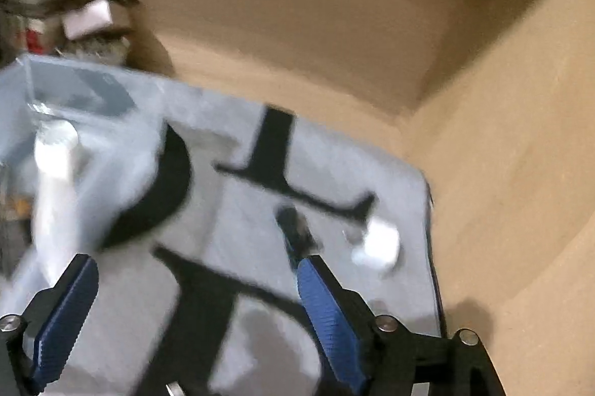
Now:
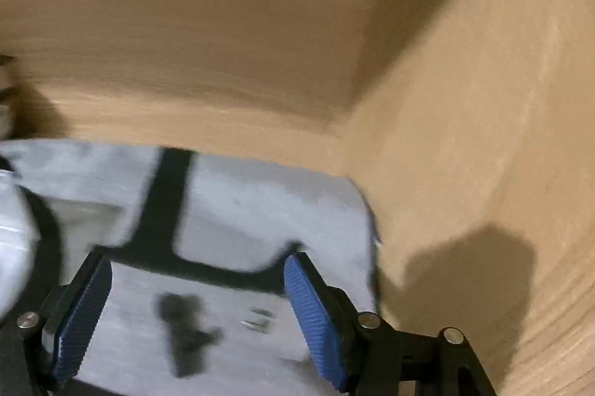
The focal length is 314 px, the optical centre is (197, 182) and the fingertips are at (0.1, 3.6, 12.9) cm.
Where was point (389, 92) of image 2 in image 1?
[449, 98]
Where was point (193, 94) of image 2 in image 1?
[293, 69]
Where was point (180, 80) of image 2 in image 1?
[288, 54]
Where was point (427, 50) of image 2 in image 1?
[480, 70]
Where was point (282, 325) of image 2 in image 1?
[365, 247]
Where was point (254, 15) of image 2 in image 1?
[355, 16]
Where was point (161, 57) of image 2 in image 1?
[276, 32]
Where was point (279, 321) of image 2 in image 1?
[363, 243]
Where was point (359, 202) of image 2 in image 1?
[419, 176]
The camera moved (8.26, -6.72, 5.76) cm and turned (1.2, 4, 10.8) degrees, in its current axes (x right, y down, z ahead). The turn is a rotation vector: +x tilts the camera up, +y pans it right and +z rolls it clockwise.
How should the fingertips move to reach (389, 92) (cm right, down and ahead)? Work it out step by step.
In image 1: (449, 98)
Lens distortion: too large to triangulate
Estimated depth ≈ 23.3 cm
Right of the camera ≈ 17.2 cm
Down from the camera ≈ -8.0 cm
Offset = (right, down, depth) − fingertips = (17.2, -8.0, 23.3) − (0.1, 3.6, 12.9) = (17.1, -11.6, 10.4) cm
Between the fingers? no
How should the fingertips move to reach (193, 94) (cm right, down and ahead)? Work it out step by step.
In image 1: (293, 69)
Lens distortion: too large to triangulate
Estimated depth ≈ 35.5 cm
Right of the camera ≈ -0.4 cm
Down from the camera ≈ -10.2 cm
Offset = (right, down, depth) − fingertips = (-0.4, -10.2, 35.5) − (0.1, 3.6, 12.9) = (-0.5, -13.8, 22.6) cm
Between the fingers? no
